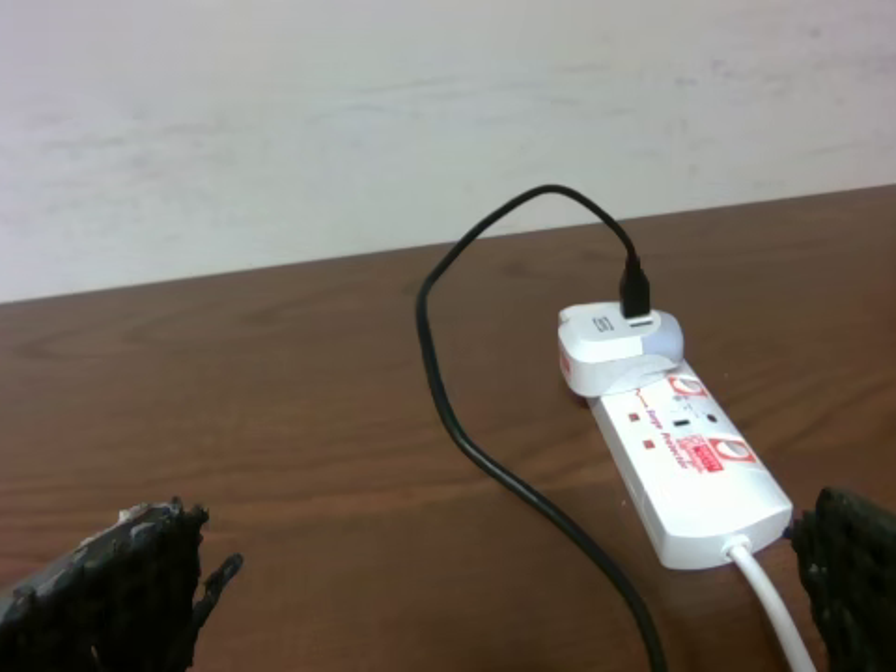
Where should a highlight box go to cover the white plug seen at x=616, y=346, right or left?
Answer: right
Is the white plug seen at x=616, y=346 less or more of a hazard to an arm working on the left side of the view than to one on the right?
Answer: less
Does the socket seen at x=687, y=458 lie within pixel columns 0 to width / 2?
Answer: no
